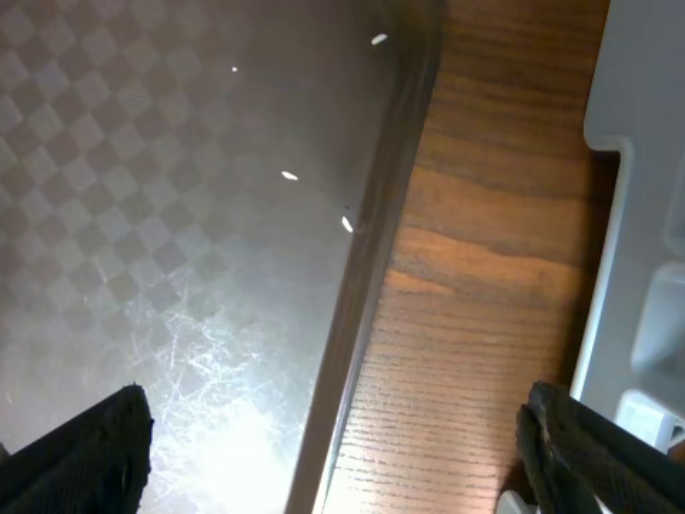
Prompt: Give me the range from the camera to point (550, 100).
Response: Looks like 18.8 centimetres.

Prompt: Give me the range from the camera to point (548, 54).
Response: Looks like 18.5 centimetres.

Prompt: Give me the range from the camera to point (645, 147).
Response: Looks like 15.1 centimetres.

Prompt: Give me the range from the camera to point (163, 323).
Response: Looks like 20.0 centimetres.

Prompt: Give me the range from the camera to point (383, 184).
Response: Looks like 19.1 centimetres.

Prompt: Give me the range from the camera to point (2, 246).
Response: Looks like 19.5 centimetres.

